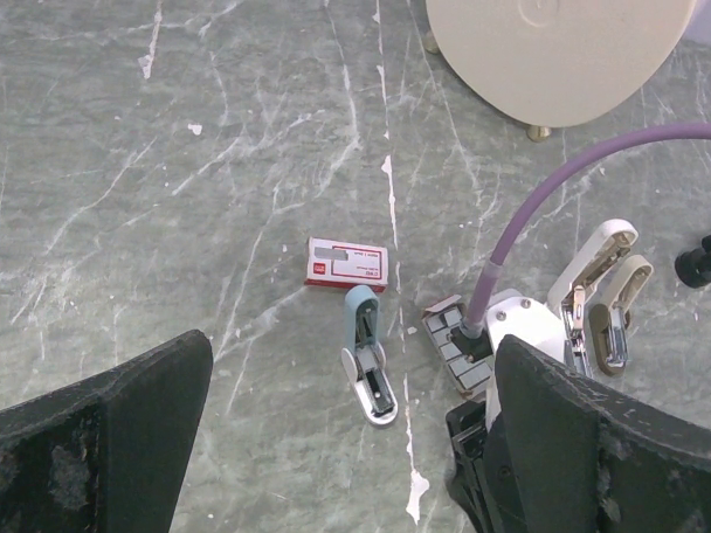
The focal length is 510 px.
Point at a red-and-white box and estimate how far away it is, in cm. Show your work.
Location: (346, 265)
Edges: (308, 261), (387, 269)
Size in the image = sqrt((387 - 308)^2 + (269 - 261)^2) = 79 px
True size: about 6.7 cm
Depth = focal length * true size / size in the image = 510 * 6.7 / 79 = 43.3 cm
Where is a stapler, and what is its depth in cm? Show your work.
Location: (364, 357)
Edges: (341, 361), (384, 353)
Size in the image = sqrt((384 - 341)^2 + (361 - 353)^2) = 44 px
True size: about 3.4 cm
Depth = focal length * true size / size in the image = 510 * 3.4 / 44 = 39.4 cm
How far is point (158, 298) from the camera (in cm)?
38.5
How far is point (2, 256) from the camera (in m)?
0.36
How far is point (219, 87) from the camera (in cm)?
46.8
